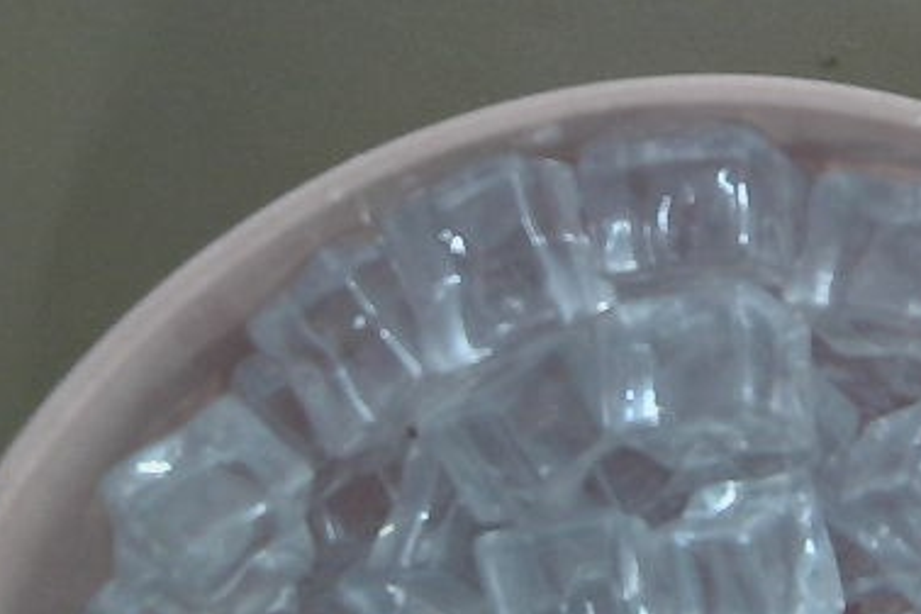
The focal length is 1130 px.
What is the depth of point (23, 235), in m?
0.222
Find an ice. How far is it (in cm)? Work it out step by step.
Pixel: (690, 198)
Endpoints: (584, 197), (803, 205)
Size in pixels = sqrt((803 - 584)^2 + (205 - 197)^2) = 219 px
True size: about 3.3 cm
Distance from the camera = focal length * true size / size in pixels = 1130 * 3.3 / 219 = 17.0 cm
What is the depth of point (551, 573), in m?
0.155
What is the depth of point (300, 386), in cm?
16.4
